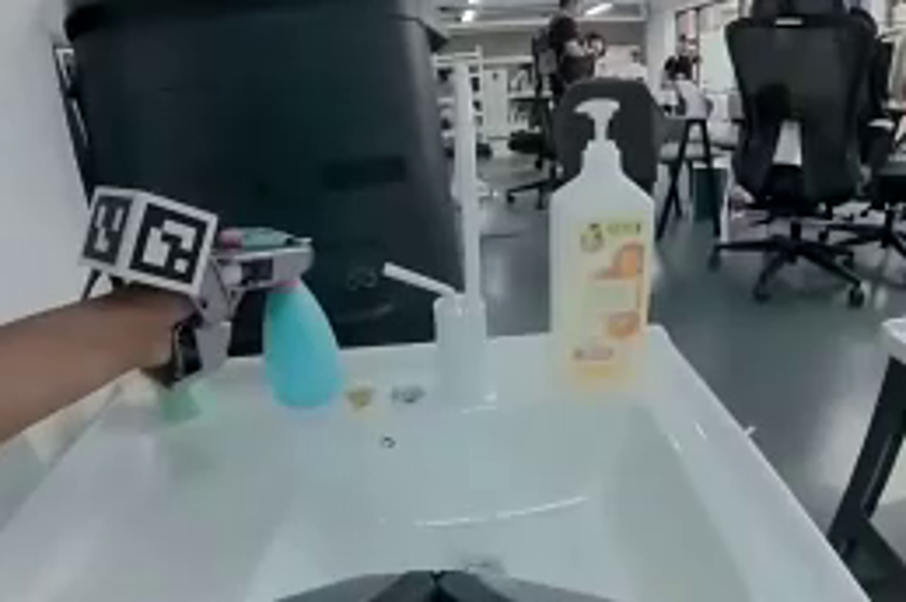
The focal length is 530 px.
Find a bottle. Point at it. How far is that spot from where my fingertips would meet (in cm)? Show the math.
Where the fingertips would meet: pixel (406, 556), depth ≈ 10.7 cm
Bottle: pixel (599, 215), depth ≈ 49.7 cm
Ahead = object depth − fingertip depth = 49.7 − 10.7 = 39.0 cm
Right of the fingertips ≈ 16.3 cm
Down from the fingertips ≈ -14.3 cm
Straight-line distance = √(ahead² + right² + down²) = √(39.0² + 16.3² + (-14.3)²) = 44.6 cm
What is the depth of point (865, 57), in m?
1.432
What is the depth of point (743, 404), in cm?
135.3
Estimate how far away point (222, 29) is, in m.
0.639
